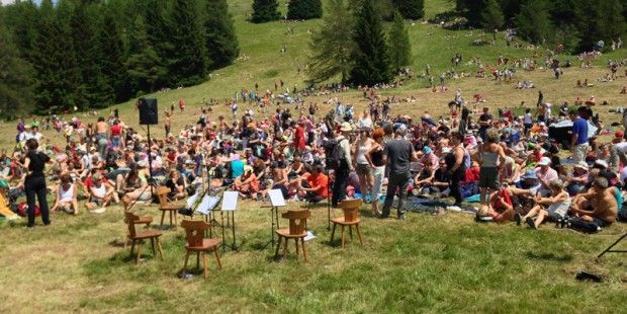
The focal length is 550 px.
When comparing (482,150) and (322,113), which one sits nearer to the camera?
(482,150)

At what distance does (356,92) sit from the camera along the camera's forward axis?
49.4m

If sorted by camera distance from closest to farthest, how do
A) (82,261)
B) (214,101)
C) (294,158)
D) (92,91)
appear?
(82,261) → (294,158) → (214,101) → (92,91)

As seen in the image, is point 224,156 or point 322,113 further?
point 322,113

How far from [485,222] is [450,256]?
219cm

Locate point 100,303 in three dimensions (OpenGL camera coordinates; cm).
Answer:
(-289, -198, -753)

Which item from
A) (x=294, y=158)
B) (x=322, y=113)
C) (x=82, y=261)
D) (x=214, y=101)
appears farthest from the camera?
(x=214, y=101)

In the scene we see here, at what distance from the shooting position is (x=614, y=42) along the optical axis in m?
60.4

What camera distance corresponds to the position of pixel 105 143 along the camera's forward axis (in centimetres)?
2066

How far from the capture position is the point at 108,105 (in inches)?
2798

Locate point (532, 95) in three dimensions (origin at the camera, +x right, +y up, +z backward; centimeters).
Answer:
(1483, 414, -3756)

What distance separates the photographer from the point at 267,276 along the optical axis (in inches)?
324

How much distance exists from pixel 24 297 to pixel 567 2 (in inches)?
3117

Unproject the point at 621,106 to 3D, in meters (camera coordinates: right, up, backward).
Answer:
(16.27, 2.65, -29.30)

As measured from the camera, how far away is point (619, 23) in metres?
61.5

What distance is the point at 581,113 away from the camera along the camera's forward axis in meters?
13.7

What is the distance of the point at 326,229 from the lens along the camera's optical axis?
10.5 m

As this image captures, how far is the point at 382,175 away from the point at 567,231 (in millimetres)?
3706

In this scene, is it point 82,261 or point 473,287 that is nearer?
point 473,287

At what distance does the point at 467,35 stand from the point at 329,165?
62129 mm

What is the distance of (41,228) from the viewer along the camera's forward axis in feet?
38.7

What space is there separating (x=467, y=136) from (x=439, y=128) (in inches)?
115

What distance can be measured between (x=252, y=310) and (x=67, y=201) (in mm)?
8176
